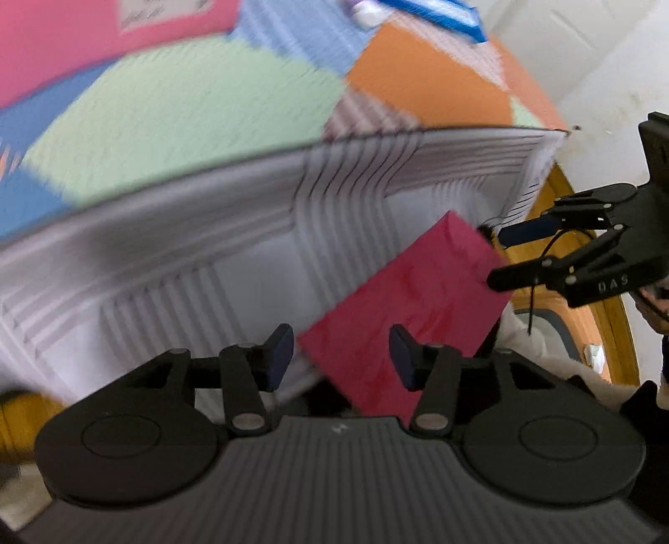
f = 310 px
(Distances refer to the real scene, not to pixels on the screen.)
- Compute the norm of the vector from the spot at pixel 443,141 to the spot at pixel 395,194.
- Approximately 59 mm
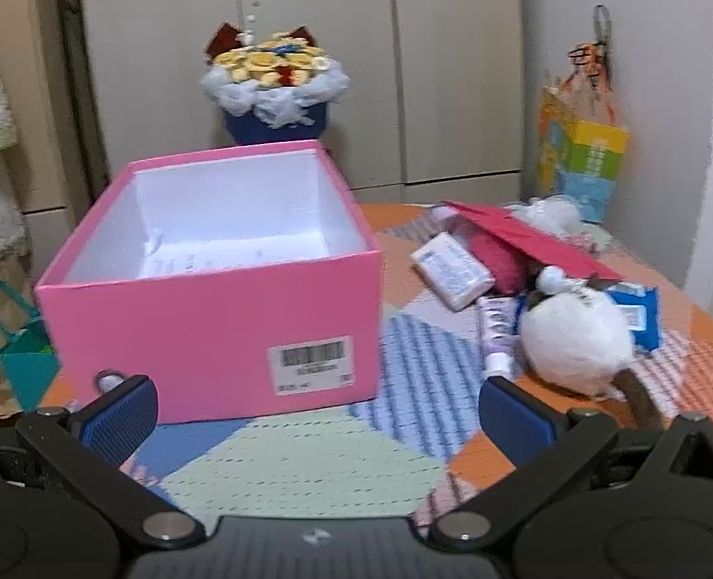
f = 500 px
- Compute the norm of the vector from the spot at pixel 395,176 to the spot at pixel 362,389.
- Approximately 969 mm
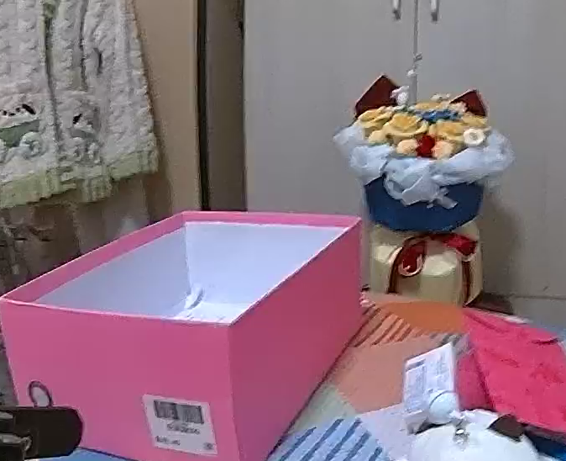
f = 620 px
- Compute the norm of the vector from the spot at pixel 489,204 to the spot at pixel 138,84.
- Approximately 809 mm
